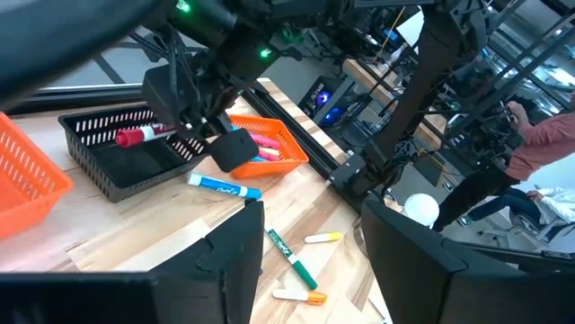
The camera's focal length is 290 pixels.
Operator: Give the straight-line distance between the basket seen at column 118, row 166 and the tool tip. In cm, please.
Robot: 35.1 cm
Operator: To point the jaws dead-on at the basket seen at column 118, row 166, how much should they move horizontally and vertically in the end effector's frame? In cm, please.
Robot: left by 23.2 cm; down by 7.5 cm
